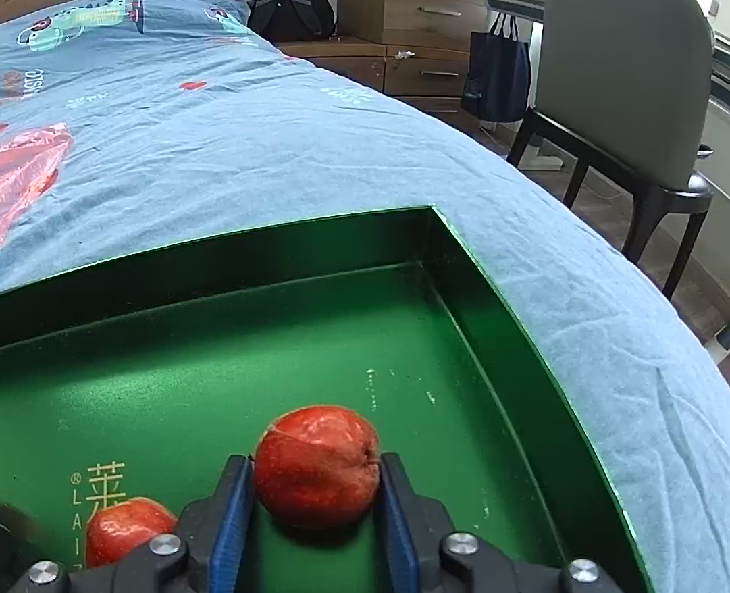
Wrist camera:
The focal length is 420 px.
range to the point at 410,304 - 18 centimetres.
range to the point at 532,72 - 135 centimetres.
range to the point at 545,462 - 12 centimetres.
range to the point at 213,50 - 76 centimetres.
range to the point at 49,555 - 9 centimetres.
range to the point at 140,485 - 11 centimetres.
